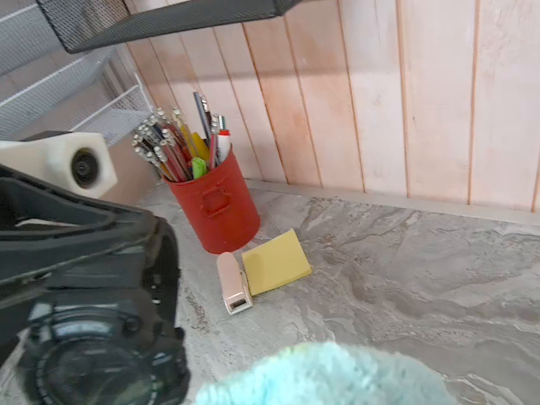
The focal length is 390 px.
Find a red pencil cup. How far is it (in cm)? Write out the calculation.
Location: (214, 199)
Opposite edges: (204, 175), (239, 248)
Size in pixels = sqrt((239 - 204)^2 + (248 - 175)^2) = 81 px
Real size: about 11.1 cm
Distance = focal length * real size / size in pixels = 390 * 11.1 / 81 = 53.4 cm
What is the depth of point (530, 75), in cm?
37.7
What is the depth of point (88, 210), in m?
0.149
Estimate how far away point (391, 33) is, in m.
0.422
